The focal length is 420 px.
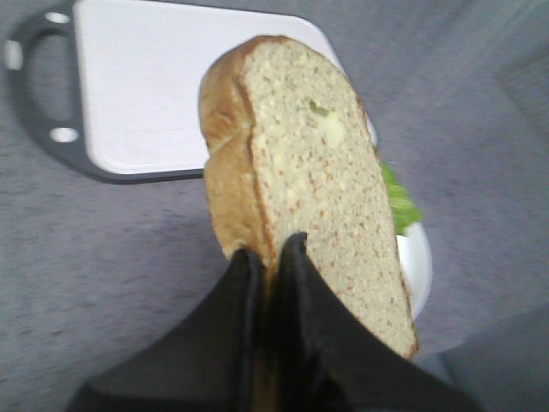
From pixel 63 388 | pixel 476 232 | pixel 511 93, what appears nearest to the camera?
pixel 63 388

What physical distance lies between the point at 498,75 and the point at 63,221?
0.687 metres

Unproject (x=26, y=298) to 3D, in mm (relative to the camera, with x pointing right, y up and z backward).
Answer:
(-161, -72, -274)

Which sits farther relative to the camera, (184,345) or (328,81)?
(328,81)

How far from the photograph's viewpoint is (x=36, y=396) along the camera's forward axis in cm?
24.8

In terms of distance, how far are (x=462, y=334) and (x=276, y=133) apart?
1.094ft

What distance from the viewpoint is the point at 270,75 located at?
13.5 centimetres

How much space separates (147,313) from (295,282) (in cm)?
22.7

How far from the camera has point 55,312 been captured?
0.276 meters

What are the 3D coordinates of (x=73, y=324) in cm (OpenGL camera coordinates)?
(-13.1, -8.9, -27.6)

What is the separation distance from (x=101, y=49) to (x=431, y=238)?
0.378 metres

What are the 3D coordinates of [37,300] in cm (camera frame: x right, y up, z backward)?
(-15.5, -7.4, -27.6)

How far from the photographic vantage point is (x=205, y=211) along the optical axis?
0.358 metres

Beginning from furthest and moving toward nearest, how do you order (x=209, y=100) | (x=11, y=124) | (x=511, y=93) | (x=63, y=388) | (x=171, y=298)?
(x=511, y=93) → (x=11, y=124) → (x=171, y=298) → (x=63, y=388) → (x=209, y=100)

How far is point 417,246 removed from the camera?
1.296 feet

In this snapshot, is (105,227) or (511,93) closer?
(105,227)

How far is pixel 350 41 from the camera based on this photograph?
0.600 metres

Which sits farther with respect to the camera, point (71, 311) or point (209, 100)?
point (71, 311)

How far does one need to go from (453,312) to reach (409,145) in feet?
0.672

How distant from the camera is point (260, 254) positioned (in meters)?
0.119

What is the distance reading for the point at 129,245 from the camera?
12.52 inches

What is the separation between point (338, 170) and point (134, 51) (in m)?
0.343

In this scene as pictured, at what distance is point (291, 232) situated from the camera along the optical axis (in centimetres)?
12.8
